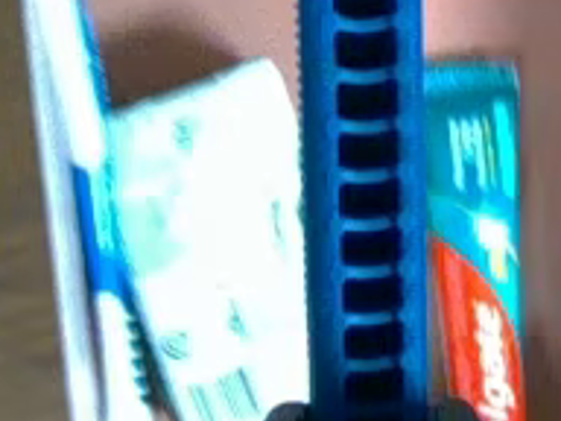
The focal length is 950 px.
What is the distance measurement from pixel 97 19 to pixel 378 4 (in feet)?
0.626

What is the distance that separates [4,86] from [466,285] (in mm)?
137

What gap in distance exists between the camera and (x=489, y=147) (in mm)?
273

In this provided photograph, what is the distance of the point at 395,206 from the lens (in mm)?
83

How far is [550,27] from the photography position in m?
0.291

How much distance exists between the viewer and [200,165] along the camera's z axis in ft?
0.777

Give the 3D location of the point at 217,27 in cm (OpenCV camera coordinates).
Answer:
(-1.7, -5.2, 26.7)

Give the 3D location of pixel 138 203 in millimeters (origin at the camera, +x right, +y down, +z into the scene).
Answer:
(-33, -2, 234)

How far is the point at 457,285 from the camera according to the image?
27.2 cm

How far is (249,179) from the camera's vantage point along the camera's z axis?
24.0 centimetres

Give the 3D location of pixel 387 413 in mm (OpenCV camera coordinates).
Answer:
(10, 18, 86)

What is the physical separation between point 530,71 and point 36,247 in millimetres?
154

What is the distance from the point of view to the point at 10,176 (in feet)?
0.843

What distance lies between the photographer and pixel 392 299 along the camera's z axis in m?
0.085

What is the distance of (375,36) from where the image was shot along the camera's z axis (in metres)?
0.079
